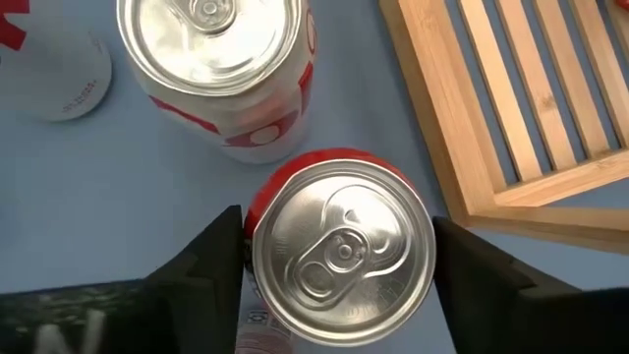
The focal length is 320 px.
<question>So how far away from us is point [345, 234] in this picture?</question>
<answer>~9.1 cm</answer>
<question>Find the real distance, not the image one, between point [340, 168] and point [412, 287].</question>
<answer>~4.0 cm</answer>
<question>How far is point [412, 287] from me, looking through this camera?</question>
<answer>~9.1 cm</answer>
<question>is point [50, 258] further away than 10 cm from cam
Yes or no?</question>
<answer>yes</answer>
